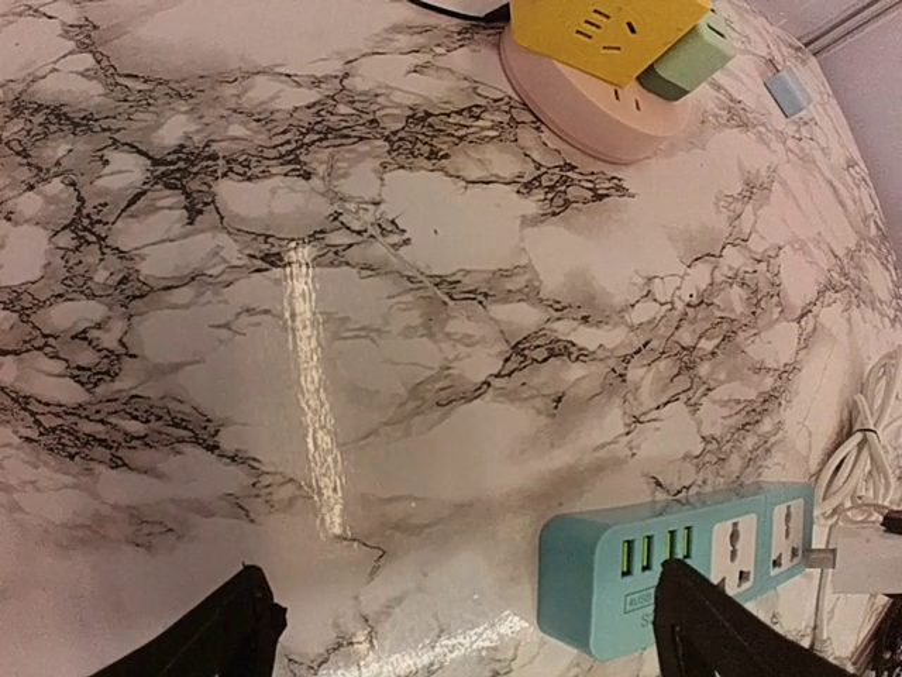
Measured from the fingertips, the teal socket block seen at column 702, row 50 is 22.0 cm away.
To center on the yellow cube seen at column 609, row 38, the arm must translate right.
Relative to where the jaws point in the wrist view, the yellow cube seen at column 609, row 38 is 13.4 cm up.
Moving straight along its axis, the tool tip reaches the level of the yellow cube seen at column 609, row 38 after 13.1 cm.
